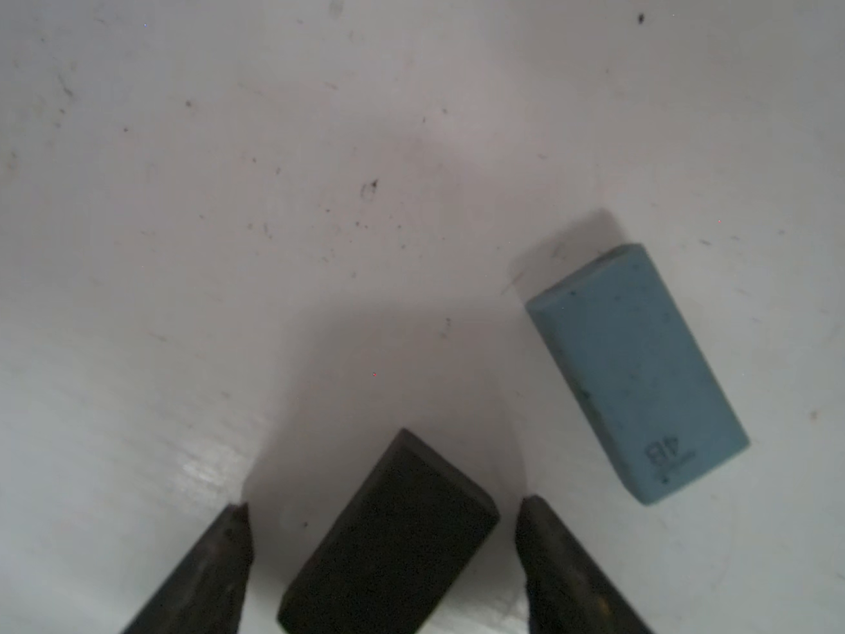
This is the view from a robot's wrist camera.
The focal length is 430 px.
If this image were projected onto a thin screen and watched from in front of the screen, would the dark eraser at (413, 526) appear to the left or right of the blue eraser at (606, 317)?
left
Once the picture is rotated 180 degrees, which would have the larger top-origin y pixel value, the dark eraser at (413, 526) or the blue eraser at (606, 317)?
the blue eraser
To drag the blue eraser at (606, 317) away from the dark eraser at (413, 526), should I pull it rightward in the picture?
yes
